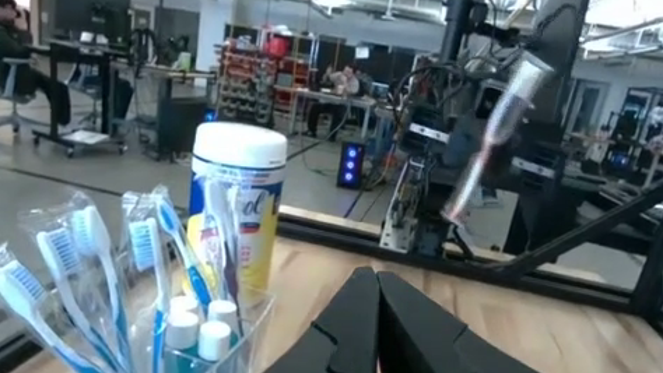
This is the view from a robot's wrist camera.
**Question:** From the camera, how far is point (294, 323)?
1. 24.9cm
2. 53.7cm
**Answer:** 2

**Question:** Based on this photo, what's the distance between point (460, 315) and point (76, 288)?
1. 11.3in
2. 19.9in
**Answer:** 2

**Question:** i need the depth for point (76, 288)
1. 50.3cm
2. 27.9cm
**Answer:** 2

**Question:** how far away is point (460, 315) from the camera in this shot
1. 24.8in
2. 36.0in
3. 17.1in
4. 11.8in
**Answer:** 1

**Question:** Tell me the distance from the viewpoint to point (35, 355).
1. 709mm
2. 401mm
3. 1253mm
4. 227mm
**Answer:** 2

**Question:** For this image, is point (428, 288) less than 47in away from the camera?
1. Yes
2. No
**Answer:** 1

